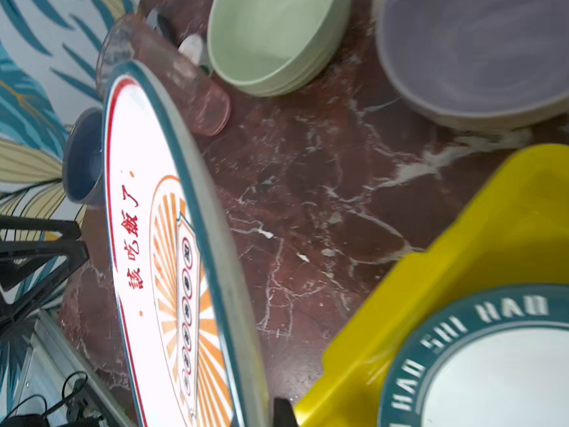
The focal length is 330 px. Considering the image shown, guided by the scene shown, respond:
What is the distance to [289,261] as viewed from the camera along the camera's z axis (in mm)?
347

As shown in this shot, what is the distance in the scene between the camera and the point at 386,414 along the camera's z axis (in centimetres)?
23.5

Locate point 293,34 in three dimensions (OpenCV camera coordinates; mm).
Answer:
(9, -186, 377)

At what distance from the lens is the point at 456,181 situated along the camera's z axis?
0.914 ft

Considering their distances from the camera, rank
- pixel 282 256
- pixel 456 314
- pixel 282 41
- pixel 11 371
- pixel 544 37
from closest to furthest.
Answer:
pixel 456 314, pixel 544 37, pixel 282 256, pixel 282 41, pixel 11 371

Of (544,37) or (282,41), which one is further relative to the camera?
(282,41)

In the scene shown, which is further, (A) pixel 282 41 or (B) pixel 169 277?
(A) pixel 282 41

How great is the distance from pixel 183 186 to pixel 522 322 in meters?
0.23

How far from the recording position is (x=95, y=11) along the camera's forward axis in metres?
0.61

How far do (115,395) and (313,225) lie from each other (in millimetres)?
400

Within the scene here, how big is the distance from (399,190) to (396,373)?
0.465 ft

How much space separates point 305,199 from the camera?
1.143 feet

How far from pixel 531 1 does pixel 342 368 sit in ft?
0.93

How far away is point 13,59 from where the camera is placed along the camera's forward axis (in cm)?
52.2

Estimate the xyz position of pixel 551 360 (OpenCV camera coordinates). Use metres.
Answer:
(0.159, 0.083, 0.208)

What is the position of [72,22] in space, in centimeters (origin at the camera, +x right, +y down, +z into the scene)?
(-38.4, -32.2, 57.8)

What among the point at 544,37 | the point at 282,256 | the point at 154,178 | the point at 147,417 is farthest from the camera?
the point at 282,256

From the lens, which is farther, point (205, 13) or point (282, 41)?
point (205, 13)

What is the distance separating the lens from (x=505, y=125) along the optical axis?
22.3cm

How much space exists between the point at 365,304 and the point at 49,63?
663 millimetres

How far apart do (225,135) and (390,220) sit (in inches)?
9.17

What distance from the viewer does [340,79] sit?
0.35 meters

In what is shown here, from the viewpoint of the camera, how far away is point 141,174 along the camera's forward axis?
168 millimetres
